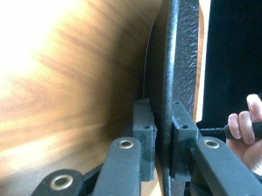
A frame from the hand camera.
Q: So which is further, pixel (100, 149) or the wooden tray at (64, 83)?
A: pixel (100, 149)
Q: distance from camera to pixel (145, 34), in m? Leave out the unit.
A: 0.138
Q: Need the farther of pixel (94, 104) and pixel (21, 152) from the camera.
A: pixel (94, 104)
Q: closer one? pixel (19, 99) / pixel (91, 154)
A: pixel (19, 99)
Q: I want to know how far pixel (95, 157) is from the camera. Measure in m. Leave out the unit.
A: 0.103
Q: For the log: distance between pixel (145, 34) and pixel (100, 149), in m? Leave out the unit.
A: 0.086
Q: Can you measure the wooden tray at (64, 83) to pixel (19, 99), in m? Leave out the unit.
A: 0.019
